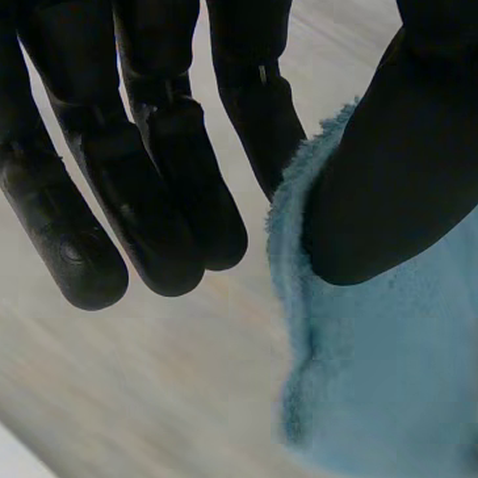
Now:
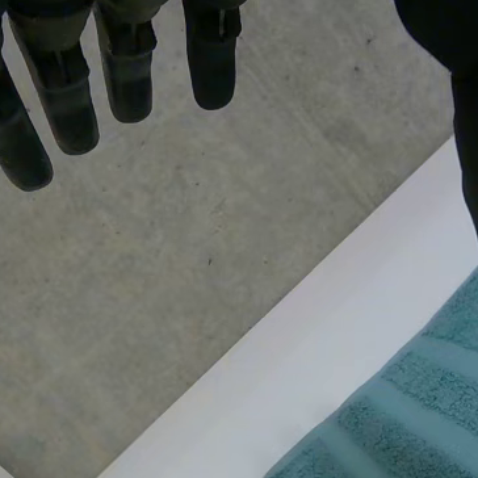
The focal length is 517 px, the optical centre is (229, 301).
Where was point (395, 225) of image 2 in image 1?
out of view
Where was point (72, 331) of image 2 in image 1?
out of view
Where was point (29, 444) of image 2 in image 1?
out of view
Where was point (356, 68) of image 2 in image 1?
out of view
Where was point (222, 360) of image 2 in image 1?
out of view
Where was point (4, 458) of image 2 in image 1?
out of view
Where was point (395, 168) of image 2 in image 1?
out of view
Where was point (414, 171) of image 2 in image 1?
out of view
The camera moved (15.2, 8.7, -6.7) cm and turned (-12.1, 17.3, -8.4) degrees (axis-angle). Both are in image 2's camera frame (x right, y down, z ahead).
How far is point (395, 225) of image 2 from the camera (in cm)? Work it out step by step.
In image 1: out of view, so can't triangulate
Depth by eye ≈ 59.6 cm
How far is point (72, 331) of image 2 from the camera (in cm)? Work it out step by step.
In image 1: out of view, so can't triangulate
Depth by eye ≈ 62.9 cm
